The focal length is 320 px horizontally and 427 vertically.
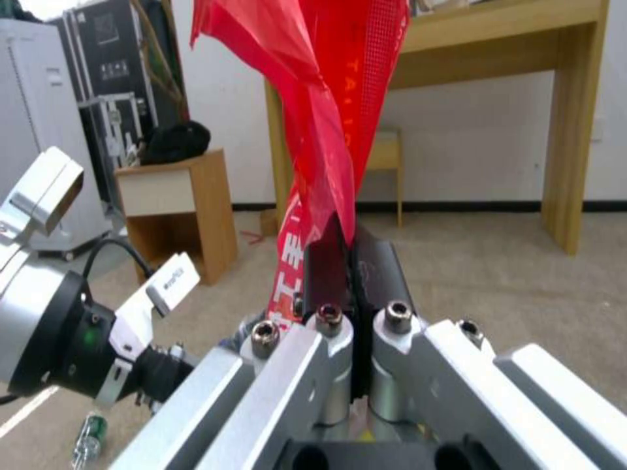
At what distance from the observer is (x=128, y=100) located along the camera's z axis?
2313 mm

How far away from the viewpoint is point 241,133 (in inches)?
86.50

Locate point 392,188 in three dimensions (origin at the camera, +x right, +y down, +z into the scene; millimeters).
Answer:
(480, -206, 1955)

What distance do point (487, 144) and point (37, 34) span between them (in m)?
2.54

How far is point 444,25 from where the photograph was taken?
134.7 centimetres

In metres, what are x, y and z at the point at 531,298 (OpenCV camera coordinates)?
(0.762, 0.172, 1.104)

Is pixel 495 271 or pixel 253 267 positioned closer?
pixel 495 271

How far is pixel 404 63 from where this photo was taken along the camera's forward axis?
1598mm

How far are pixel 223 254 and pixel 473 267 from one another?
3.742 ft

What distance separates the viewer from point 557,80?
4.680 feet

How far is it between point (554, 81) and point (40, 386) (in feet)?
6.23

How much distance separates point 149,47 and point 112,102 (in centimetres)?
56.5

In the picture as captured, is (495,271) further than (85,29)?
No

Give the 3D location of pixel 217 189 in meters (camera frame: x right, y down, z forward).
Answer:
(-0.460, -0.157, 1.516)

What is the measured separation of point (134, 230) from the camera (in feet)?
4.93

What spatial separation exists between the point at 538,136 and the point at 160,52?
2.70m

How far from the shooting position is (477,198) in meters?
1.80

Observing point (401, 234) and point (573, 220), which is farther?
point (401, 234)

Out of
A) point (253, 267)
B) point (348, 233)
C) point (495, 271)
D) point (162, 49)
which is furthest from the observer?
point (162, 49)

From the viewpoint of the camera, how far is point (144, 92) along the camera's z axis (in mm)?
2693

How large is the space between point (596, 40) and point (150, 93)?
113.43 inches

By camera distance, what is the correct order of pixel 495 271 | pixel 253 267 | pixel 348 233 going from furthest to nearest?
pixel 253 267
pixel 495 271
pixel 348 233

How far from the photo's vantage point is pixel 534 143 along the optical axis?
1.65m
